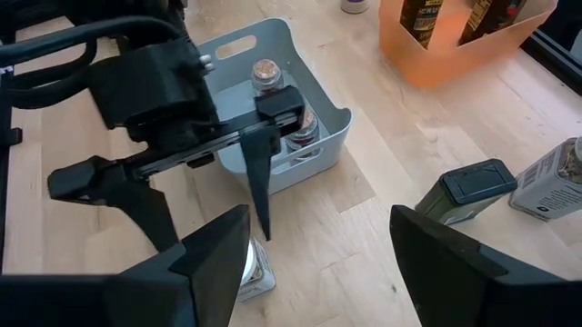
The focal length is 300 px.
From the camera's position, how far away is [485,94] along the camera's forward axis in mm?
384

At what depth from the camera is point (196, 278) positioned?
0.061 m

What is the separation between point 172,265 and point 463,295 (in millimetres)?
65

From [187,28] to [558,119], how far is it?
1.815 ft

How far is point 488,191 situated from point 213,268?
0.249m

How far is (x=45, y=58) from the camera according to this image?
1.608 ft

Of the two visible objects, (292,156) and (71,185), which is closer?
(71,185)

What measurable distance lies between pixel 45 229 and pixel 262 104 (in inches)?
12.99

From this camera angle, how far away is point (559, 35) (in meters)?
1.301

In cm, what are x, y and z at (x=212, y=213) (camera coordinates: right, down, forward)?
(-9.2, 5.5, 33.8)

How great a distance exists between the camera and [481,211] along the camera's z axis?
29.1 centimetres

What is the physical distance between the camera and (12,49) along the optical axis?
12.2 cm

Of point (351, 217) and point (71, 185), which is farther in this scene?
point (351, 217)

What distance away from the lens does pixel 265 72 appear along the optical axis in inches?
13.84

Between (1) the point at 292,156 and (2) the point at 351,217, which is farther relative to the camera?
(2) the point at 351,217

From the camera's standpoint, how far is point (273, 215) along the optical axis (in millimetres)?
332

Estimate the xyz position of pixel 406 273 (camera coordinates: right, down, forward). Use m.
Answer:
(0.036, 0.034, 0.092)
